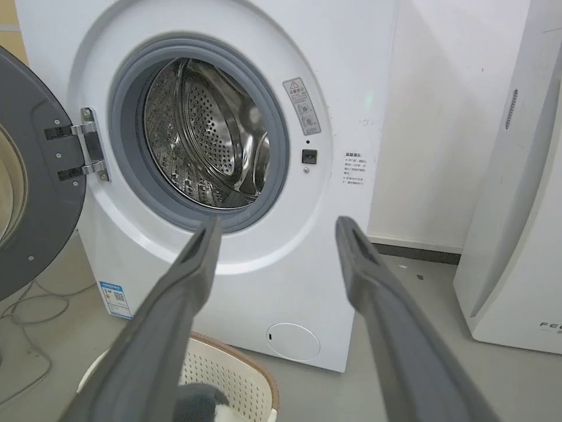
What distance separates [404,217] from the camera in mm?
949

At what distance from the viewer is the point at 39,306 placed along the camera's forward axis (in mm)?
804

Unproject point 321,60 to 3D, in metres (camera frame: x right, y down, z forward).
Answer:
(0.051, -0.191, 0.361)

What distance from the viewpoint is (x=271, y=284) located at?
1.781 ft

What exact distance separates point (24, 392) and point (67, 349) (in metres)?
0.116

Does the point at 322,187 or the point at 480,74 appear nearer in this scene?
the point at 322,187

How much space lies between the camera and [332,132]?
395 mm

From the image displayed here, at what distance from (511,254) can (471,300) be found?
0.175 m

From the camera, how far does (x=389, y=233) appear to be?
989 mm

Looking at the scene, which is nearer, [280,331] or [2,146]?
[2,146]

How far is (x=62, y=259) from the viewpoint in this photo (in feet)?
3.313

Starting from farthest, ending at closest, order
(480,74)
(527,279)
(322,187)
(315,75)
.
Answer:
(480,74), (527,279), (322,187), (315,75)

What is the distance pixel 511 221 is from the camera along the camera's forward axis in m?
0.579

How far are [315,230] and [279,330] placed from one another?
25.5cm

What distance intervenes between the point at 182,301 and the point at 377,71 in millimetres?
366

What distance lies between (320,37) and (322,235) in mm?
279

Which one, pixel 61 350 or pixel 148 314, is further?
pixel 61 350

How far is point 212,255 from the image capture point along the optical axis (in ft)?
0.316

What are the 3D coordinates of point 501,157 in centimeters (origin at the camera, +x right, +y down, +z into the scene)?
(47.8, -11.6, 62.0)

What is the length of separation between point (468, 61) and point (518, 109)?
9.94 inches

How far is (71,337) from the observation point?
706 mm

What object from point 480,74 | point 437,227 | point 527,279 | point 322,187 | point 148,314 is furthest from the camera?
point 437,227

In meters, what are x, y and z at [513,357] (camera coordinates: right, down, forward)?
(0.541, 0.340, 0.660)
